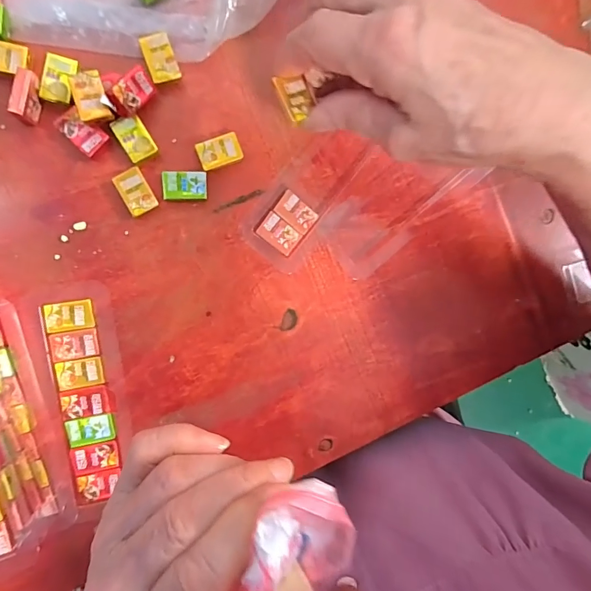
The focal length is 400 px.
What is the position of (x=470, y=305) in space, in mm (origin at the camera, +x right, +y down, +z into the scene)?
(124, 7, 282)

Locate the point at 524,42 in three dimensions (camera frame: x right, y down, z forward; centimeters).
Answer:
(9.0, -10.0, 15.7)

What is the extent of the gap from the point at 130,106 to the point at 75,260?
95mm

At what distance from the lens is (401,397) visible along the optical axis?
276 millimetres

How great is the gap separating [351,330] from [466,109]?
14.9cm

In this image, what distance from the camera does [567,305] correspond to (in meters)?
0.29

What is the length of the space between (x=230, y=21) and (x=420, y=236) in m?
0.18

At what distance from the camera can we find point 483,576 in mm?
201

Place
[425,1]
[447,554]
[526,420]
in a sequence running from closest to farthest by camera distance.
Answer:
1. [425,1]
2. [447,554]
3. [526,420]

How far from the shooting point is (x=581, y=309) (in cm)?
28.9

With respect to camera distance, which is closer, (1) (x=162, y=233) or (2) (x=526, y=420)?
(1) (x=162, y=233)

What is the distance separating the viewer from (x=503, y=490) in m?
0.24

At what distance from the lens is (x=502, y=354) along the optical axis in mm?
290

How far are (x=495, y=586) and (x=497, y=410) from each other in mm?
1040

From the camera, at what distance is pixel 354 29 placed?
163 mm

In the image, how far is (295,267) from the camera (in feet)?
0.85

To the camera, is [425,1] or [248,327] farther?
[248,327]

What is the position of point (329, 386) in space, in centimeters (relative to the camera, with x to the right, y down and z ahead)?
(2.3, 6.1, 26.7)

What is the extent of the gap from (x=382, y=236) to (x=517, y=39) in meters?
0.13

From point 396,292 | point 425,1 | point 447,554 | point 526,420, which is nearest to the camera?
point 425,1

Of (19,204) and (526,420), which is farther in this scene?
(526,420)

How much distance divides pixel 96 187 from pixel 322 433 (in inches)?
8.31

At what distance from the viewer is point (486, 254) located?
281mm
